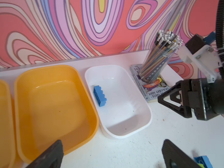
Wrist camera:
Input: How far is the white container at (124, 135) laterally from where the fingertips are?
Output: 29 mm right
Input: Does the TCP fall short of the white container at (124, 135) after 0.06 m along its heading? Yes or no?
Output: yes
